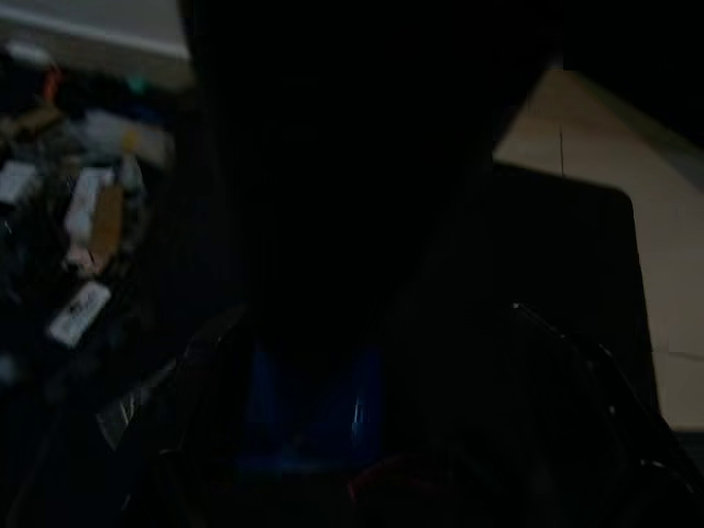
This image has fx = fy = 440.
What distance is there between point [149, 83] and point [448, 450]?
[A] 146.5 cm
[B] 37.1 cm
[C] 92.7 cm
[D] 58.6 cm
[C]
How distant is point [20, 509] from point [107, 80]?
[A] 147.6 cm
[B] 77.7 cm
[B]
Which one is closer up, point [21, 228] or point [107, 80]?
[A] point [107, 80]
[B] point [21, 228]
[B]
what's the gap in depth from point [20, 509] to point [79, 216]
[A] 41.6 cm
[B] 14.9 cm
[C] 69.5 cm
[D] 24.9 cm
[B]
Which of the two, point [448, 450] or point [149, 83], is further from the camera?
[A] point [149, 83]
[B] point [448, 450]
[A]
Checking: how far is point [21, 228] from point [73, 336]?
[A] 12.0 cm
[B] 18.7 cm
[C] 29.3 cm
[B]
